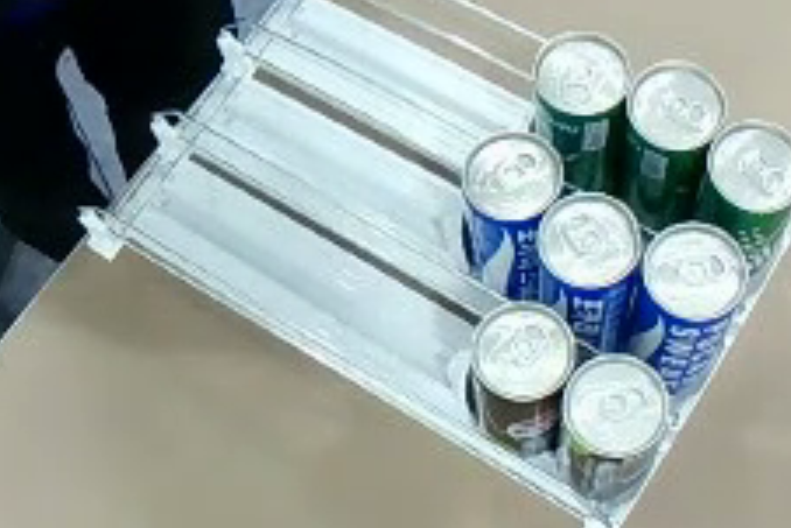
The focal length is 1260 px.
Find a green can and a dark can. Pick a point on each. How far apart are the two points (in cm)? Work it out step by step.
Green can: pixel (757, 162), depth: about 60.1 cm
Dark can: pixel (523, 344), depth: about 61.3 cm
Offset across the image: about 15.3 cm
Depth offset = 61.3 - 60.1 = 1.2 cm
Total distance = sqrt(offset across the image^2 + depth offset^2) = sqrt(15.3^2 + 1.2^2) = 15.3 cm
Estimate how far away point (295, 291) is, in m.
0.776
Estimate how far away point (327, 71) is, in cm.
82.3
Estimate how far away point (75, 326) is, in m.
0.802
